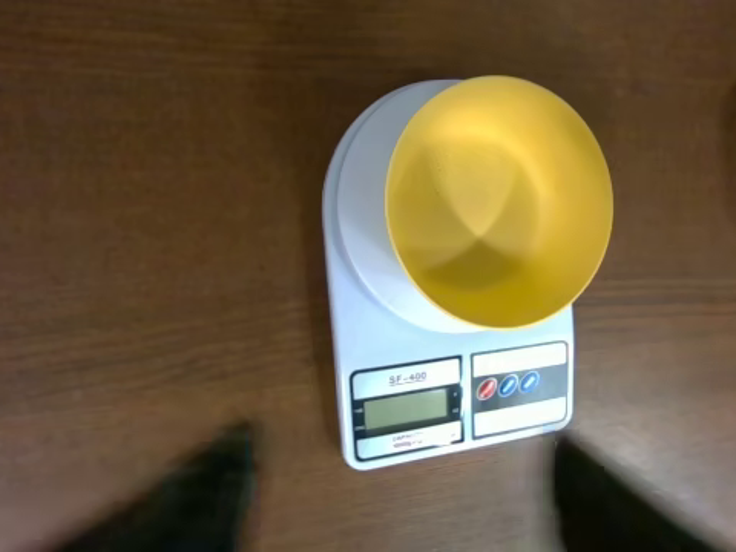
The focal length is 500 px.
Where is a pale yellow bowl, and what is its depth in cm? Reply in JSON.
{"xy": [497, 192], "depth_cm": 28.2}
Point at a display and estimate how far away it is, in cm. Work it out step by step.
Position in the image: (413, 407)
Edges: (365, 416), (446, 401)
Size in the image = √((446 − 365)² + (416 − 401)²) = 82 px
True size ≈ 5.0 cm
Distance = focal length × true size / size in the image = 500 × 5.0 / 82 = 30.5 cm
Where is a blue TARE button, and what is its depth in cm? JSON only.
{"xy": [508, 385], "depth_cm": 31.1}
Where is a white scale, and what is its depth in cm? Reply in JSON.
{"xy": [450, 388], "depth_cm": 29.9}
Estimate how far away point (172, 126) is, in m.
0.271
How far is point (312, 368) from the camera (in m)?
0.295
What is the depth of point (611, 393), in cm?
35.6
